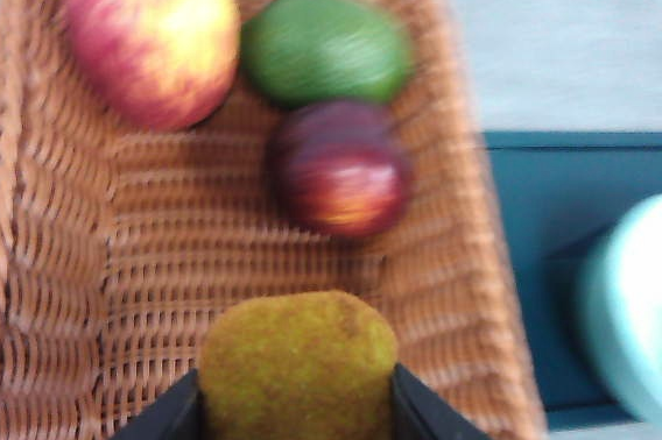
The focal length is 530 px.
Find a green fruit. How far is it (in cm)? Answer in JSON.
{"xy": [324, 48], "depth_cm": 23.4}
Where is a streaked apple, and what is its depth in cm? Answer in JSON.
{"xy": [152, 44], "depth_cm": 20.5}
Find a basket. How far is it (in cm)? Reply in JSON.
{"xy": [46, 326], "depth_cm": 19.6}
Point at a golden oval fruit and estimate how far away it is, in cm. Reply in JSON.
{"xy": [300, 412], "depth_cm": 9.9}
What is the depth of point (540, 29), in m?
0.349
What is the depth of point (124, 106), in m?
0.227
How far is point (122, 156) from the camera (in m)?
0.253
